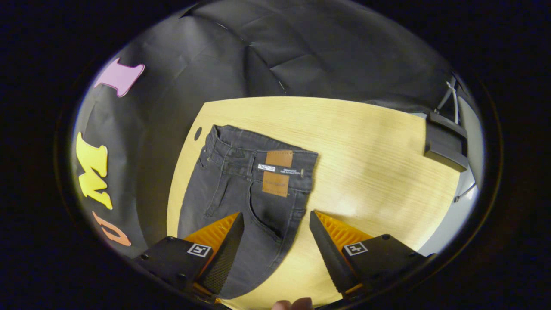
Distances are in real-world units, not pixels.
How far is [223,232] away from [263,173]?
4.12 inches

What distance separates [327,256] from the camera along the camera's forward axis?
72 mm

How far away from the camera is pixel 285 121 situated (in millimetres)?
206

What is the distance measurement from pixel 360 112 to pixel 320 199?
131mm

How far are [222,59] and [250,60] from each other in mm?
151

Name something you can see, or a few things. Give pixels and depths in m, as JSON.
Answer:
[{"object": "dark grey denim jeans", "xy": [241, 202], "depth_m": 0.196}, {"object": "pale wood-grain bench", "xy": [379, 150], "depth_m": 0.120}]

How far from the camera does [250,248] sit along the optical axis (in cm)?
16.1

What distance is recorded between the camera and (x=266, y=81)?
2.189ft

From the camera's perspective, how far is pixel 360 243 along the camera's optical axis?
0.062m

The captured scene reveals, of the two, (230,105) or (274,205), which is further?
(230,105)

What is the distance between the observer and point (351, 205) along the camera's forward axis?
4.83 inches

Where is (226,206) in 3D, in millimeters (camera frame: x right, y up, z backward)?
(-86, -91, -213)

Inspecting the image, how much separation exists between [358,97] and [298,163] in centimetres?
90.3

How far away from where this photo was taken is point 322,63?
21.22 inches

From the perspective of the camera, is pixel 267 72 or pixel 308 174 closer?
pixel 308 174

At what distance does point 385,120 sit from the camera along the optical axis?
4.77 inches

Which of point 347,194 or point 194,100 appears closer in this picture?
point 347,194

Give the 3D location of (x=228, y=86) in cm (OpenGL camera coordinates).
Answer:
(-22.3, 37.9, -53.5)
